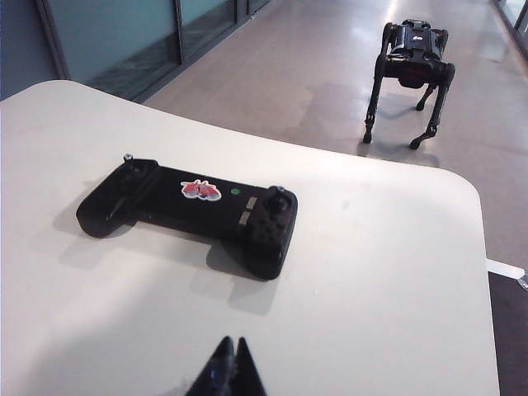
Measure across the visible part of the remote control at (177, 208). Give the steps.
Physical size ~ 21.1 cm
Opposite edges: (96, 188), (290, 237)
Size in pixels = sqrt((290 - 96)**2 + (237 - 188)**2) = 200 px
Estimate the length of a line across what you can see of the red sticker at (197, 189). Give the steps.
Physical size ~ 4.2 cm
Opposite edges: (182, 187), (219, 192)
Size in pixels = sqrt((219 - 182)**2 + (192 - 187)**2) = 37 px
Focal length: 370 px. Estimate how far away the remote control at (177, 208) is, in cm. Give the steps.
Depth = focal length * physical size / size in pixels = 370 * 21.1 / 200 = 39.0 cm
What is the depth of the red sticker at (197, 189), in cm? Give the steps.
Depth = focal length * physical size / size in pixels = 370 * 4.2 / 37 = 42.0 cm
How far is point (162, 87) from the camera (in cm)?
217.6
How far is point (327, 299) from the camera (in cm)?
35.7
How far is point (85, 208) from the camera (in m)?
0.378
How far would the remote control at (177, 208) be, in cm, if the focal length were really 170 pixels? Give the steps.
Depth = focal length * physical size / size in pixels = 170 * 21.1 / 200 = 17.9 cm
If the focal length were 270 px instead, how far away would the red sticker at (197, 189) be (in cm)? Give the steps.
Depth = focal length * physical size / size in pixels = 270 * 4.2 / 37 = 30.6 cm
